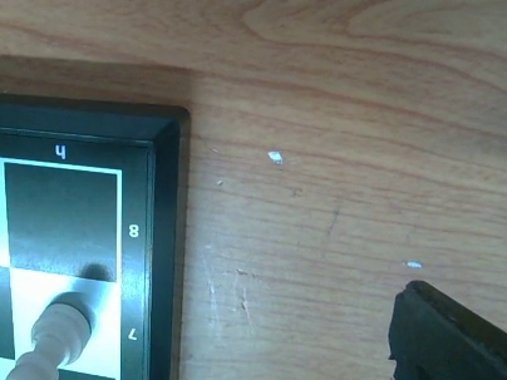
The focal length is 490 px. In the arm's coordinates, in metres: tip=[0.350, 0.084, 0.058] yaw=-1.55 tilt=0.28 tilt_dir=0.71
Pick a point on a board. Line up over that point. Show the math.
Board: at (50, 197)
Spot straight below the gripper: (218, 210)
Offset right in the picture ~ -0.043 m
Offset up in the picture ~ 0.007 m
Picture right, in the arm's axes = (cos(yaw), sin(yaw)) = (cos(-1.55), sin(-1.55)) = (0.021, -1.000)
Picture up, in the arm's axes = (-sin(yaw), cos(yaw)) = (1.000, 0.021)
Move = offset right * picture right + offset up * picture up = -0.043 * (0.021, -1.000) + 0.007 * (1.000, 0.021) = (0.006, 0.043) m
Goal = tip + move = (0.350, 0.084) + (0.006, 0.043) = (0.356, 0.127) m
Distance to move = sqrt(0.006**2 + 0.043**2) = 0.043 m
Lined up before moving (within 0.02 m)? 0.043 >= 0.02, so no
